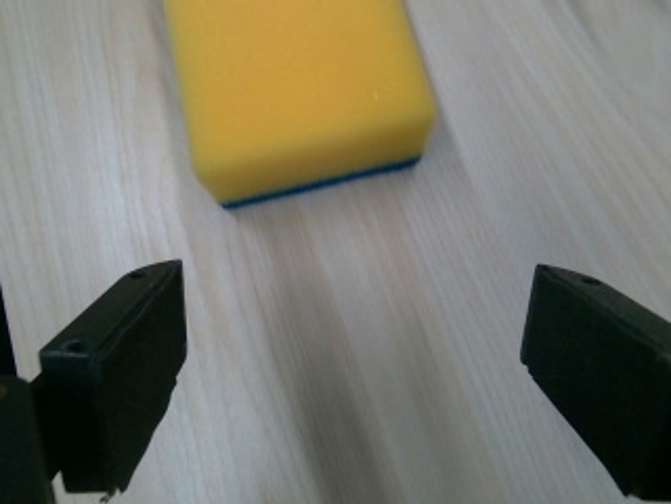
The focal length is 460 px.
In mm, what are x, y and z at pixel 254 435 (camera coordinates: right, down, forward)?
(-25, 57, 141)

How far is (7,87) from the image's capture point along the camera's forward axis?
16.7 centimetres

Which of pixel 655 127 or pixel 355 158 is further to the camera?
pixel 655 127

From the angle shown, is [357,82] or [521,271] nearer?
[357,82]

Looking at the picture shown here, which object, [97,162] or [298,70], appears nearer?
[298,70]

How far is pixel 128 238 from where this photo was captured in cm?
15.5

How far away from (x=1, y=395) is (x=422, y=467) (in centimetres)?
11.6

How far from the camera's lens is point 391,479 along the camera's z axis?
0.14m

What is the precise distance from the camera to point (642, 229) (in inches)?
5.98

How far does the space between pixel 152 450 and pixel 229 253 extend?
0.221 ft

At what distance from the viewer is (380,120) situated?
125 mm

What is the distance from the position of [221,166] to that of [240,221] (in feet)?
0.11

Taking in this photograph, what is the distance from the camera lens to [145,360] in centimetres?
7.4

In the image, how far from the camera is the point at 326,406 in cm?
14.2

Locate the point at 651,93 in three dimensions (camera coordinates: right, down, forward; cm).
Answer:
(10.8, -5.4, 16.2)

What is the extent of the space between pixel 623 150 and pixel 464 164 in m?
0.05

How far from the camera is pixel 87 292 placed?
151mm
